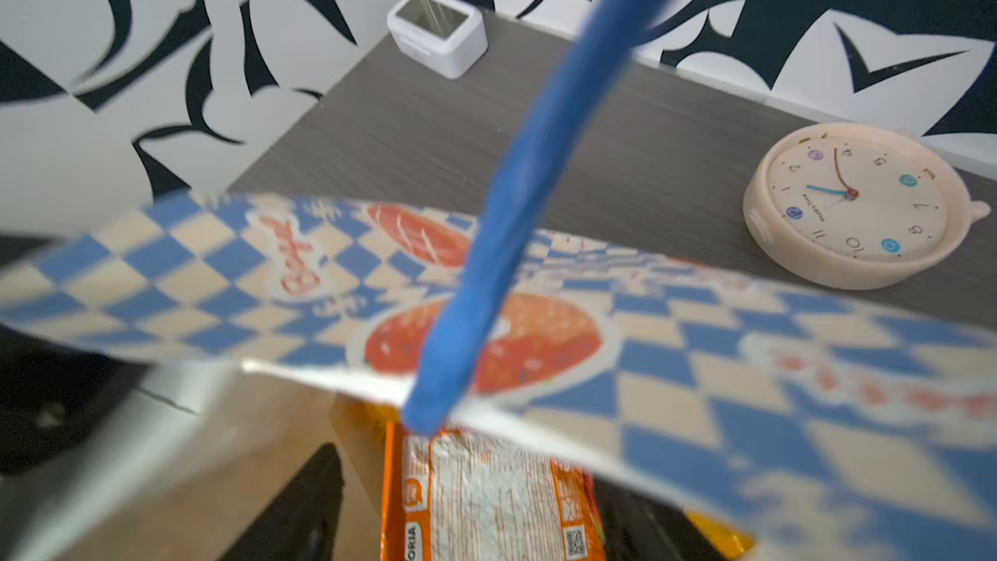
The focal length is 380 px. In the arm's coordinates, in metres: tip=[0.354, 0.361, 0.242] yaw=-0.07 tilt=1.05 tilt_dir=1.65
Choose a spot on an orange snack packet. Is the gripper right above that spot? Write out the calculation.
Orange snack packet: pixel (478, 507)
Spot straight below the gripper: (521, 474)
Gap right in the image ≈ -0.021 m
Gap up in the image ≈ -0.013 m
Image right, in the arm's axes = (cos(yaw), sin(yaw)) = (cos(-0.07), sin(-0.07)) = (0.998, -0.070)
Image up, in the arm's axes = (-sin(yaw), cos(yaw)) = (0.070, 0.998)
Move = gap right * image right + gap up * image up = -0.021 * (0.998, -0.070) + (-0.013) * (0.070, 0.998) = (-0.022, -0.012) m
New position = tip + move = (0.354, 0.361) + (-0.022, -0.012) = (0.332, 0.349) m
Length of the move = sqrt((-0.022)^2 + (-0.012)^2) = 0.025 m
Lined up (within 0.02 m)? 0.025 >= 0.02, so no
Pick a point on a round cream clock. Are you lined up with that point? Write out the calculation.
Round cream clock: pixel (855, 201)
Spot straight below the gripper: (521, 474)
Gap right in the image ≈ 0.260 m
Gap up in the image ≈ 0.167 m
Image right, in the arm's axes = (cos(yaw), sin(yaw)) = (cos(-0.07), sin(-0.07)) = (0.998, -0.070)
Image up, in the arm's axes = (-sin(yaw), cos(yaw)) = (0.070, 0.998)
Move = gap right * image right + gap up * image up = 0.260 * (0.998, -0.070) + 0.167 * (0.070, 0.998) = (0.271, 0.148) m
New position = tip + move = (0.354, 0.361) + (0.271, 0.148) = (0.625, 0.509) m
Length of the move = sqrt(0.271^2 + 0.148^2) = 0.309 m
Lined up (within 0.02 m)? 0.309 >= 0.02, so no
